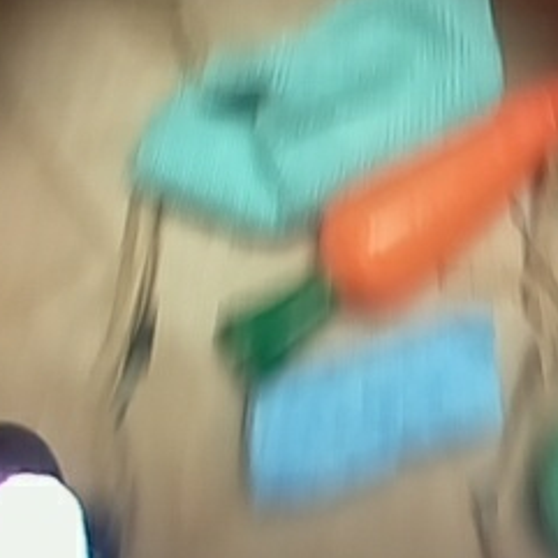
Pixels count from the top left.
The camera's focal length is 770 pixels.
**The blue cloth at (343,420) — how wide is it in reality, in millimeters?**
Maybe 32 mm.

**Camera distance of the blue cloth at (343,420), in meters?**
Depth: 0.182 m.

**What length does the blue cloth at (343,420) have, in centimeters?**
I'd guess 6.4 cm.

